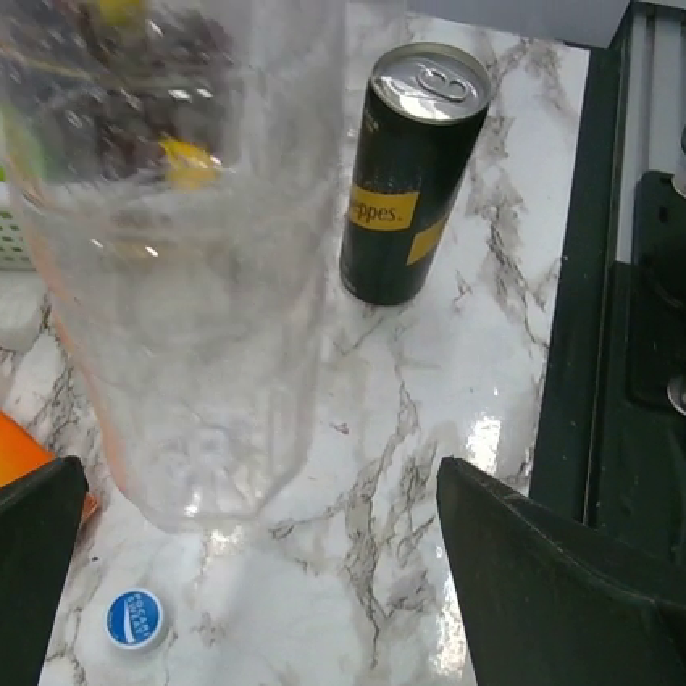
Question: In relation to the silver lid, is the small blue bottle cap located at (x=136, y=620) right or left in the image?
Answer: left

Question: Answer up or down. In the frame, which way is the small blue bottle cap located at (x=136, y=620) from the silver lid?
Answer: down

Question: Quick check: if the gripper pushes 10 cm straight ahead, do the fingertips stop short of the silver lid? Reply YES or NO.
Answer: YES

